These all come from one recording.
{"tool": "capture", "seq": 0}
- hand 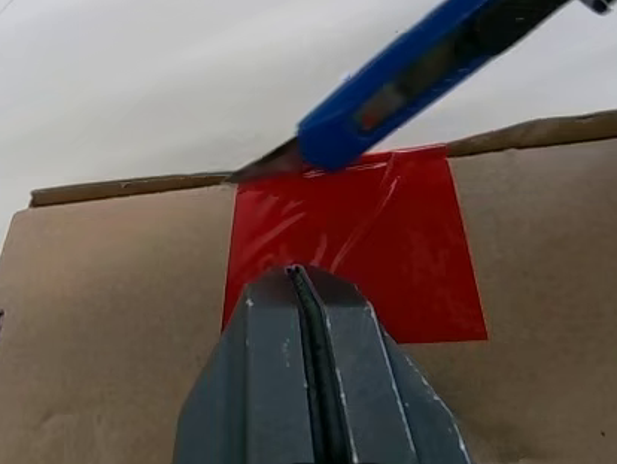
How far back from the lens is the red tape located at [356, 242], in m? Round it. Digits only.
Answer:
0.11
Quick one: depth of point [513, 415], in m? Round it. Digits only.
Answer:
0.09
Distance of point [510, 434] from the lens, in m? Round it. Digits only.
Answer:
0.09
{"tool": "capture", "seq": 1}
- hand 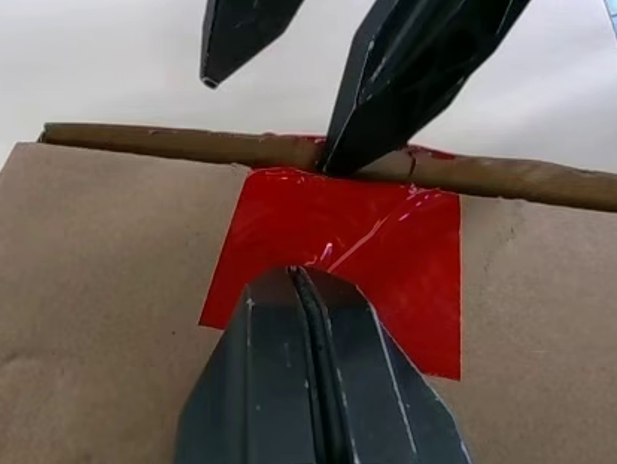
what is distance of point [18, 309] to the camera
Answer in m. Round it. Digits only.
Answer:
0.10
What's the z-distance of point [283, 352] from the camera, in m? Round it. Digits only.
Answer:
0.07
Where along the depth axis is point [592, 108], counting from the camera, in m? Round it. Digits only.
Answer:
0.23
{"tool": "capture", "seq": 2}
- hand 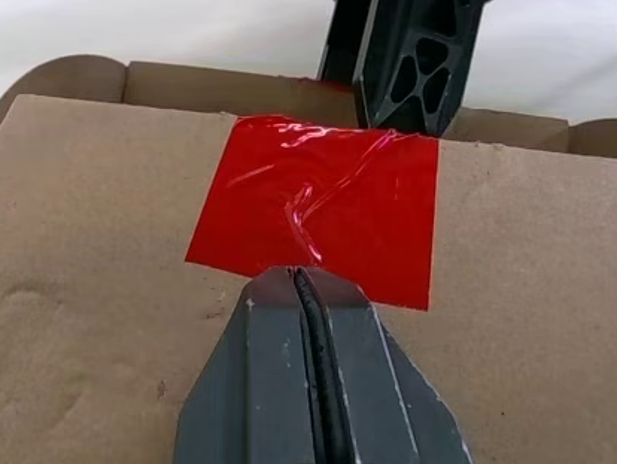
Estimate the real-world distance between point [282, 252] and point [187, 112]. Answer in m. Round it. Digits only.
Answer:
0.04
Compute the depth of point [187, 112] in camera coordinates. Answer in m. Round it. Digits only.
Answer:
0.13
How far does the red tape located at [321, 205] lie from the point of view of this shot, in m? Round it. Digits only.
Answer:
0.12
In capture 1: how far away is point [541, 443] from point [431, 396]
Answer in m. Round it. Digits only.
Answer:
0.03
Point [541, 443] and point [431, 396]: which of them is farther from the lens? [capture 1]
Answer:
point [541, 443]
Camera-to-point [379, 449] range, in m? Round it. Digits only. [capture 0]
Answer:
0.06
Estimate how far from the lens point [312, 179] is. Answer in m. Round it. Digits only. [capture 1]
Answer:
0.12
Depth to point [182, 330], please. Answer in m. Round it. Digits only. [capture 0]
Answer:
0.10
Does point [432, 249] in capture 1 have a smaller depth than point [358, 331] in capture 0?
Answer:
No.
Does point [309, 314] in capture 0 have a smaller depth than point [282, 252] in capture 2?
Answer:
Yes.
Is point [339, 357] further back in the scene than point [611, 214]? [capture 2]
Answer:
No.
